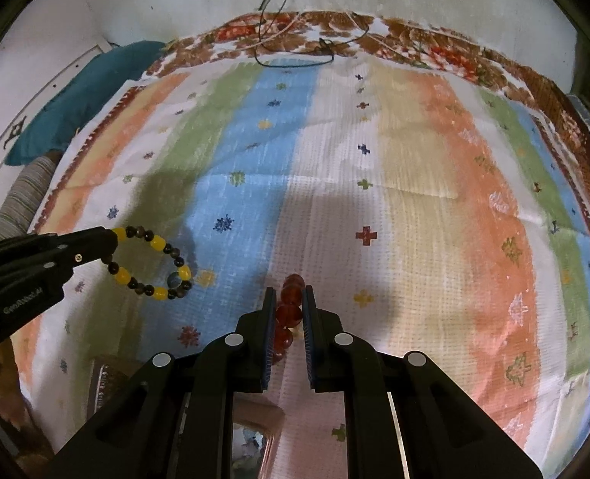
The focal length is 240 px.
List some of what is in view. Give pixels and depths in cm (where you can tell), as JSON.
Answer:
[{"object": "yellow-and-black beaded bracelet", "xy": [152, 264]}, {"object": "box", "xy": [113, 376], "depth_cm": 12.4}]

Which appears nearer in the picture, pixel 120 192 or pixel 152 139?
pixel 120 192

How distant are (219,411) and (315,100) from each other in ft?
1.284

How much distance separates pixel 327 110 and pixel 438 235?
0.237 metres

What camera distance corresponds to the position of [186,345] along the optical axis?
0.179 meters

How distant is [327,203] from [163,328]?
20.1cm

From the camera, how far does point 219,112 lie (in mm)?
341

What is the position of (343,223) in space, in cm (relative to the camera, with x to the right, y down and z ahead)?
(4.5, -1.5, 21.9)

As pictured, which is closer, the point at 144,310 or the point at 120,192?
the point at 144,310

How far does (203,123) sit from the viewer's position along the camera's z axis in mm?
331

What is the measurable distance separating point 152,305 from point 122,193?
0.632 ft

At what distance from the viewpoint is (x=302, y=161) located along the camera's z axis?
26.0 centimetres

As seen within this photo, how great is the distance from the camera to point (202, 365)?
0.063 metres

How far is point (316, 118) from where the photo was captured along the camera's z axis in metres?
0.305

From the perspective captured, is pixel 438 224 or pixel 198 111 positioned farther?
pixel 198 111

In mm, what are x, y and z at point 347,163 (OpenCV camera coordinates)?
(59, -86, 253)

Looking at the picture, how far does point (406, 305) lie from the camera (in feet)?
0.583

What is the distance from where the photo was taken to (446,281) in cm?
18.3
